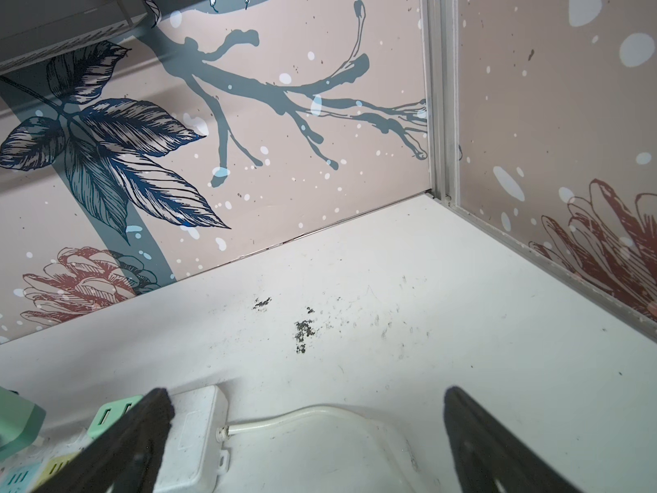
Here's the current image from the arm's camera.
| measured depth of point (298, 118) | 47.7 centimeters |
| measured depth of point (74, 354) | 40.2 centimeters |
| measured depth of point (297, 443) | 24.0 centimeters |
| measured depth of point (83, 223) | 46.5 centimeters |
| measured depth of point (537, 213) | 39.5 centimeters |
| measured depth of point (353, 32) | 43.7 centimeters |
